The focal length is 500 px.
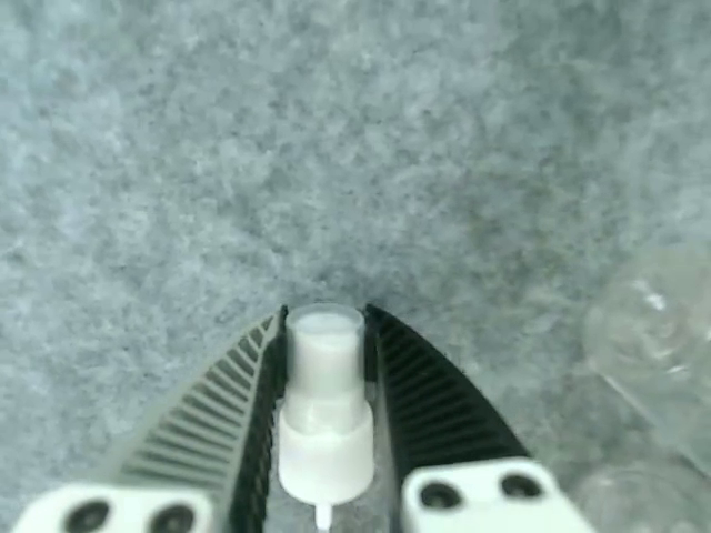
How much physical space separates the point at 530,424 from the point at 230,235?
11.3 centimetres

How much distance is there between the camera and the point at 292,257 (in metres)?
0.143

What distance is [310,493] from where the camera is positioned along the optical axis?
0.128 m

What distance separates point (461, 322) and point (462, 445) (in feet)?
0.235

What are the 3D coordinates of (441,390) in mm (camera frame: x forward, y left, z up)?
(99, -17, -24)

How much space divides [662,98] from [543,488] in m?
0.112

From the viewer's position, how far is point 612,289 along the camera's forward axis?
0.490ft

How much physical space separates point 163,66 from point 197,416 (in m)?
0.086

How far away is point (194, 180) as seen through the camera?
13.4cm

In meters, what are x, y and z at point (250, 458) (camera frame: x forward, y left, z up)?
(0.085, 0.017, -0.032)

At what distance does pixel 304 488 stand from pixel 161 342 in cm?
5.9

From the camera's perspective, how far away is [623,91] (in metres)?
0.134

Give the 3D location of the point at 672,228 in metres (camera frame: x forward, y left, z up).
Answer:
(0.144, -0.091, 0.012)

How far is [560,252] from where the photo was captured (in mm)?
147

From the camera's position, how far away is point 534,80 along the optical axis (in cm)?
13.2

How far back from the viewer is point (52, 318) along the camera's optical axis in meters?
0.143

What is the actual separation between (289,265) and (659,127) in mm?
108

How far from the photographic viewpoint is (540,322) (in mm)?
154
